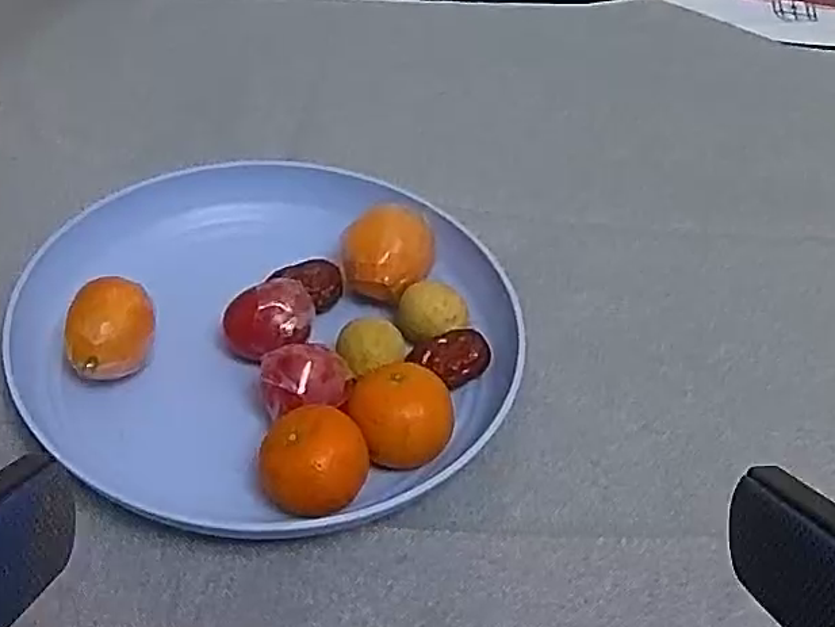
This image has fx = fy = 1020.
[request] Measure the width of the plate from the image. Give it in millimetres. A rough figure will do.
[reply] 193
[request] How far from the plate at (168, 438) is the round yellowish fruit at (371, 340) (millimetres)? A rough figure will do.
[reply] 82
